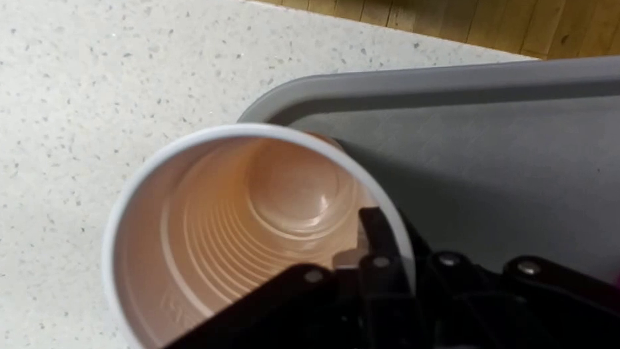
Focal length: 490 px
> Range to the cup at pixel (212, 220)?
8.5 in
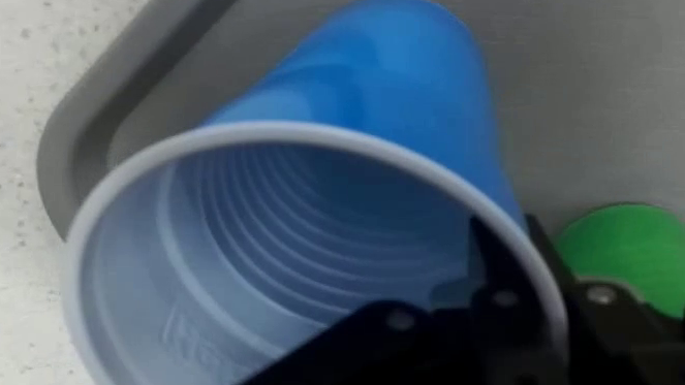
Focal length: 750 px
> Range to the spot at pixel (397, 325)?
4.6 in
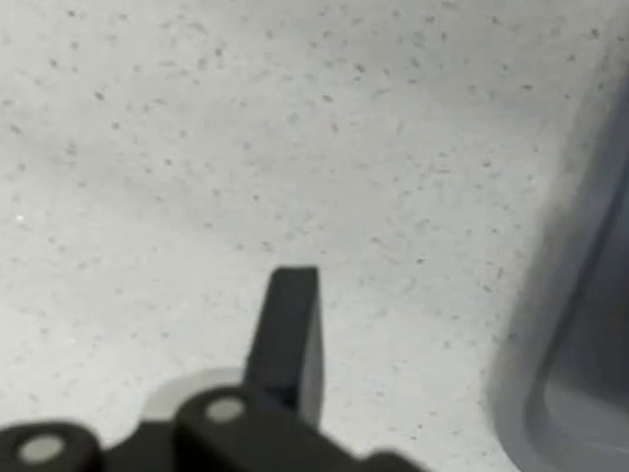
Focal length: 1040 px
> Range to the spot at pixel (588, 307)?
15.2 in
